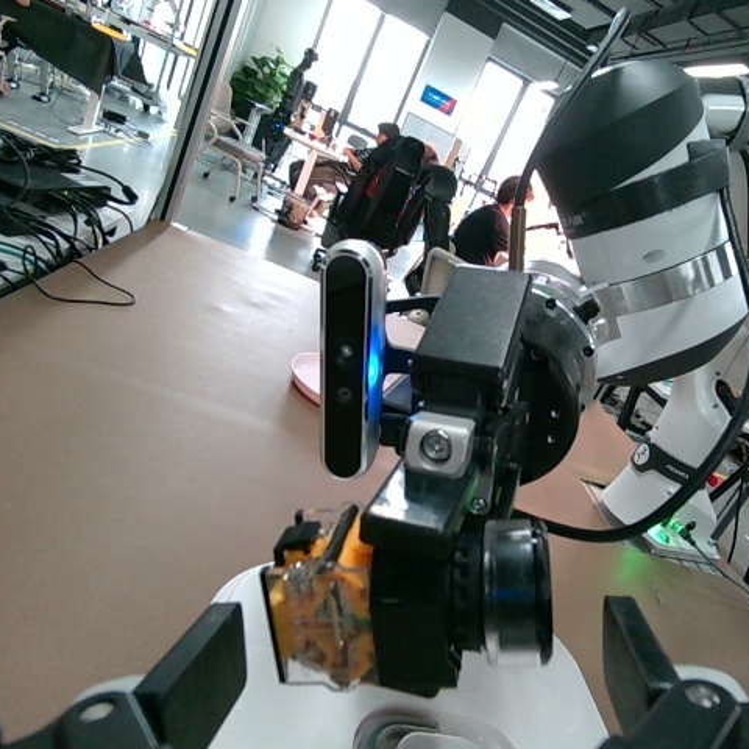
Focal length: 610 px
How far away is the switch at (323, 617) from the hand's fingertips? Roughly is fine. About 0.03 meters straight-line.
